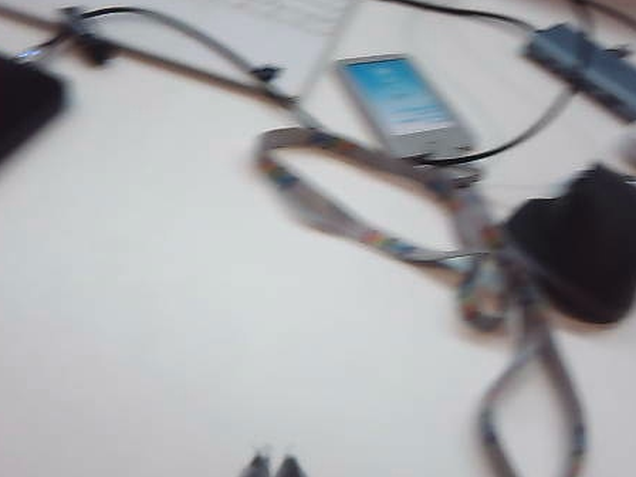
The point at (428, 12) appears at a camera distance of 0.54 m.
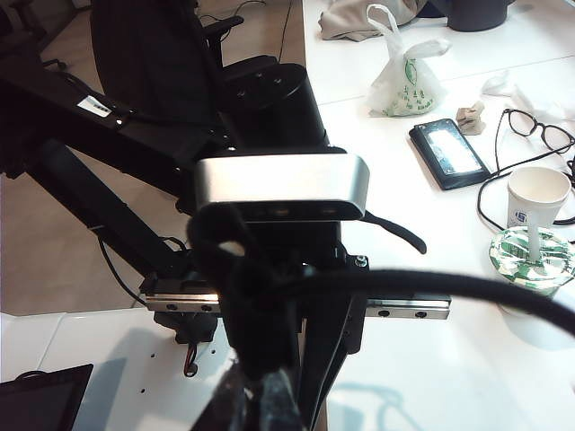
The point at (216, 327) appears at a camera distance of 0.60 m.
